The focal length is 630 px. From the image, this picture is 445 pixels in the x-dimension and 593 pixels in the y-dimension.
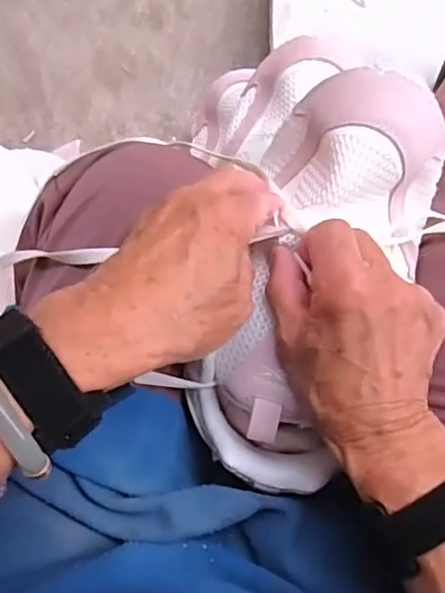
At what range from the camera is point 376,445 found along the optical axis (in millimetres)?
293

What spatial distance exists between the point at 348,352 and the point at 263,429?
0.079m

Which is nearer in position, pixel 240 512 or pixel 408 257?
pixel 240 512

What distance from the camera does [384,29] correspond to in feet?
2.716

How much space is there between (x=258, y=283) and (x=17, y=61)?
61.8 centimetres

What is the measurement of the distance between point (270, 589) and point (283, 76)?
12.42 inches

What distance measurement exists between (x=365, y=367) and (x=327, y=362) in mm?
18

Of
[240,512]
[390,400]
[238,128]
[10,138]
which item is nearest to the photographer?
[390,400]

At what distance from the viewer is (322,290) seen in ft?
0.979

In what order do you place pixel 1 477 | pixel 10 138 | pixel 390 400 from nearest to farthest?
1. pixel 1 477
2. pixel 390 400
3. pixel 10 138

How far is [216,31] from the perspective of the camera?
84.0 centimetres

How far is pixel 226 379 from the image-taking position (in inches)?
13.89

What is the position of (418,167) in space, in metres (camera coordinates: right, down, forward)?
(0.108, -0.070, 0.353)

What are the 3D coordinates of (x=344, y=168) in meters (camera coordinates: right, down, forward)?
(0.064, -0.067, 0.337)

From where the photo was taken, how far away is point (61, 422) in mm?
254

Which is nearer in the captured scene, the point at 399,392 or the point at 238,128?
the point at 399,392

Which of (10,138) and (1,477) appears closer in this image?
(1,477)

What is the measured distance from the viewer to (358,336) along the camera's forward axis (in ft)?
0.962

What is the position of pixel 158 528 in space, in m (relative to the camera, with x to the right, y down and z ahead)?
(-0.035, 0.126, 0.340)

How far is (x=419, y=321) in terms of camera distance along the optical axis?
308mm

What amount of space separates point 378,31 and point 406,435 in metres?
0.675

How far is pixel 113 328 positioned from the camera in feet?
0.834

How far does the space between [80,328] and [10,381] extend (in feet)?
0.109
